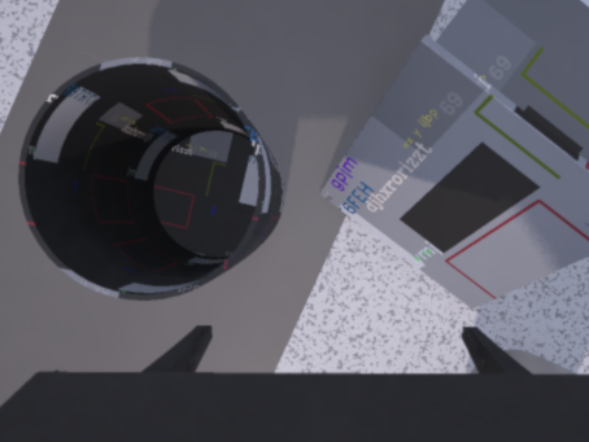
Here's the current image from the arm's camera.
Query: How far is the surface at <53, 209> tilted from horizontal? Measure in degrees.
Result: 90 deg
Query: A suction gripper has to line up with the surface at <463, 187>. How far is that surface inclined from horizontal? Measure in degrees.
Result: 56 deg
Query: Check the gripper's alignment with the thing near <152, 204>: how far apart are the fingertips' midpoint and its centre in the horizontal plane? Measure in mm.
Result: 97 millimetres
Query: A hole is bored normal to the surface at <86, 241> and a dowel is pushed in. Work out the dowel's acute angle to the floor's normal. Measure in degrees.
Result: 89 deg
